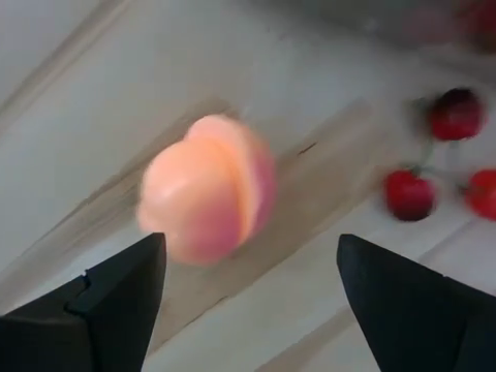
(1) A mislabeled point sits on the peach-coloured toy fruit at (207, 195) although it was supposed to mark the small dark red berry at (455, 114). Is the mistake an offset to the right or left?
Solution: Left.
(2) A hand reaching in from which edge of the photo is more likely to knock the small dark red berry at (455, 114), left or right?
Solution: Right.
